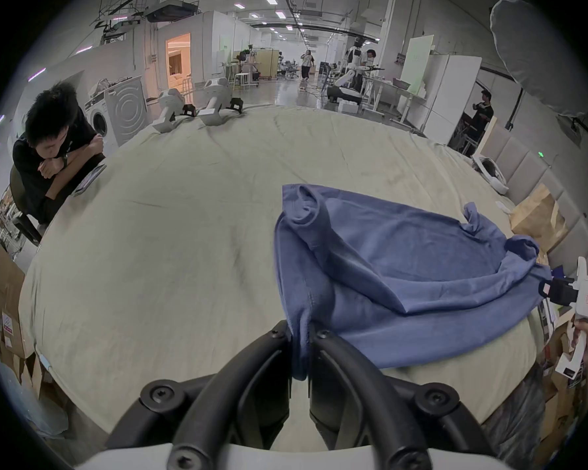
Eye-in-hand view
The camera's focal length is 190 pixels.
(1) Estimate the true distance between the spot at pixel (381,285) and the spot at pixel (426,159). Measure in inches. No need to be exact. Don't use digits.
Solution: twenty-six inches
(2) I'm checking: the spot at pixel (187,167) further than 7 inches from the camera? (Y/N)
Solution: Y
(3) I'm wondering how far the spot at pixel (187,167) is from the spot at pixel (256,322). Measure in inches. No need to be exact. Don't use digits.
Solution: fourteen inches
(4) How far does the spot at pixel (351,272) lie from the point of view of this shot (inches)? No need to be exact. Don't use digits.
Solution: seven inches
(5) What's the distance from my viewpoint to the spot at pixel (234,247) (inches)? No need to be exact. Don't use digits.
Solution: ten inches
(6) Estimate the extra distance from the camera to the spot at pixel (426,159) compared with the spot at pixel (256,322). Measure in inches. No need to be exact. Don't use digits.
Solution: fifteen inches
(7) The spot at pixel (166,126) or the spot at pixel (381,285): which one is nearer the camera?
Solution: the spot at pixel (381,285)
